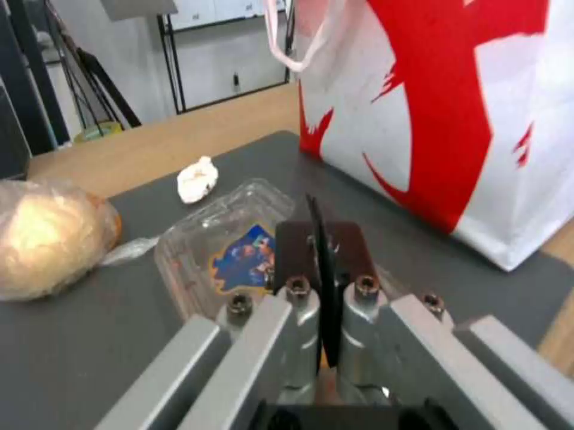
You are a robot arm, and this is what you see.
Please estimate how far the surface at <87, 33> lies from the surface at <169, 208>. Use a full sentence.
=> In the real scene, the surface at <87, 33> and the surface at <169, 208> are separated by 2828 millimeters, point to point.
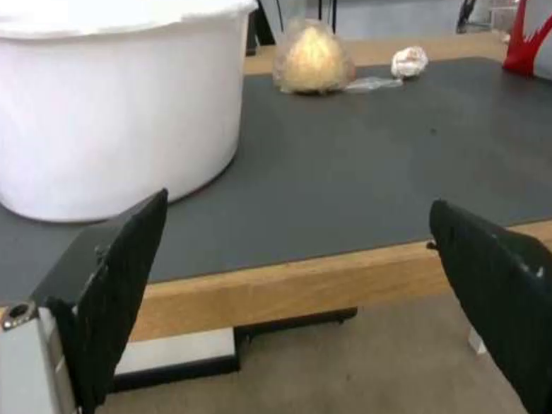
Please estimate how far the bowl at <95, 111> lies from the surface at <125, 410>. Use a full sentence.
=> In the real scene, the bowl at <95, 111> and the surface at <125, 410> are separated by 1021 millimeters, point to point.
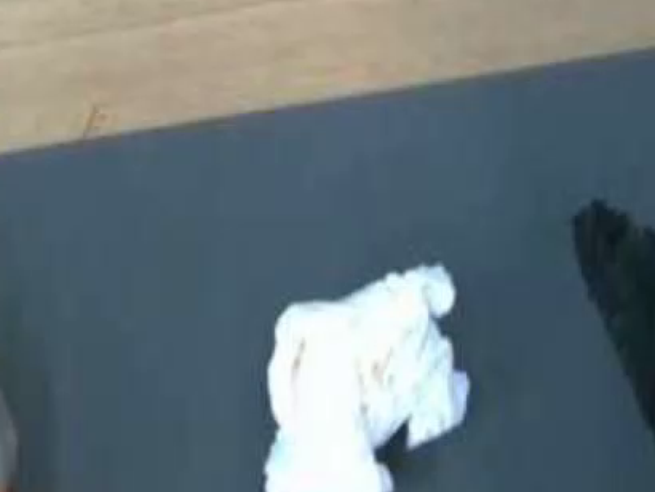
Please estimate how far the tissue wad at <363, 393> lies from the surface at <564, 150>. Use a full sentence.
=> In the real scene, the tissue wad at <363, 393> and the surface at <564, 150> are separated by 97 millimeters, point to point.
